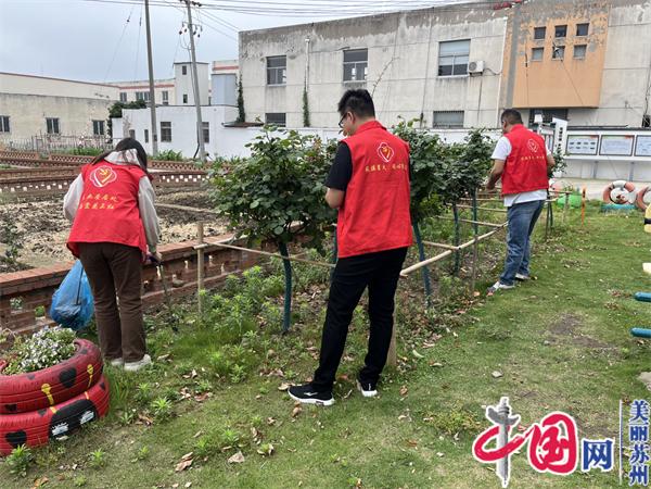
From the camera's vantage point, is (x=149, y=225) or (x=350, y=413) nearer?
(x=350, y=413)

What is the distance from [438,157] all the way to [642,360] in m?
2.57

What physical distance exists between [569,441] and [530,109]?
23726 millimetres

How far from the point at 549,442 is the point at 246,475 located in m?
1.65

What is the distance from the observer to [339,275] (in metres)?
3.09

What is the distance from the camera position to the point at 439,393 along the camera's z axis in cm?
344

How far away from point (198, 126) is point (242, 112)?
368cm

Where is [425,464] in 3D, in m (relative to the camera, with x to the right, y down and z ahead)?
(0.53, 1.15, 2.70)

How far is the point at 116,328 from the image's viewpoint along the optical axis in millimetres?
3822

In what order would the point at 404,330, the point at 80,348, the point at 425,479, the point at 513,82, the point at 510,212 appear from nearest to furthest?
the point at 425,479
the point at 80,348
the point at 404,330
the point at 510,212
the point at 513,82

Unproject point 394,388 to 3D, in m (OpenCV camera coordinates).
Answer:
(0.47, 0.98, 3.53)

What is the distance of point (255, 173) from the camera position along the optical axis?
3.95 meters

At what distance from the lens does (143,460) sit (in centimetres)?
283

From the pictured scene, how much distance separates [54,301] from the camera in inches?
160

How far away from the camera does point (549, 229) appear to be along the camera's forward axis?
9.13 m

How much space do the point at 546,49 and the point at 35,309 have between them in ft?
78.8

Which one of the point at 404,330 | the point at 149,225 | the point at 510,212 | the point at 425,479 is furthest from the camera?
the point at 510,212

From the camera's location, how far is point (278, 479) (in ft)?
8.61

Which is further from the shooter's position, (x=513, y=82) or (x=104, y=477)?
(x=513, y=82)

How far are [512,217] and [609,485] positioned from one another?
137 inches

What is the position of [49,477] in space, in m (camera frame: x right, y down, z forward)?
(-1.45, 1.22, 2.71)

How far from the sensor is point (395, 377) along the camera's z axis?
3.66 m

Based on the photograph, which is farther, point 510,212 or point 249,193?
point 510,212
